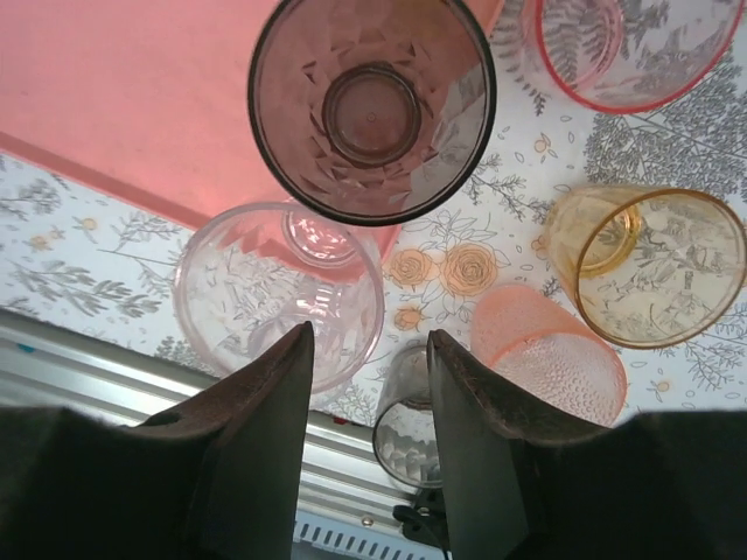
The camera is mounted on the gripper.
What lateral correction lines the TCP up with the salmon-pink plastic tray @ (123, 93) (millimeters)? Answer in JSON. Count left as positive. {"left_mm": 158}
